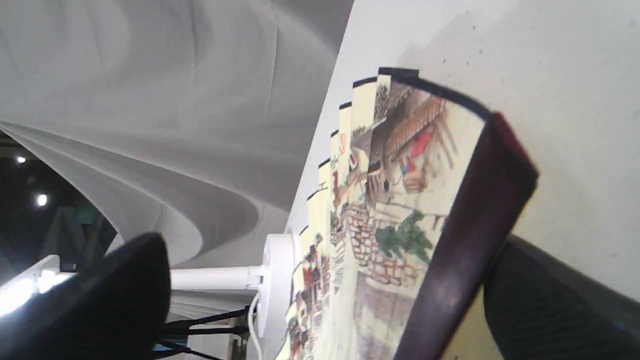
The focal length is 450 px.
distance camera to point (522, 53): 14cm
distance camera to point (124, 286): 9cm
distance camera to point (555, 82): 13cm
distance camera to point (547, 281): 9cm
distance camera to point (83, 282): 9cm
distance camera to point (518, 101): 14cm
point (496, 310) depth from viewpoint: 11cm
point (555, 82) to point (83, 282) dist: 13cm
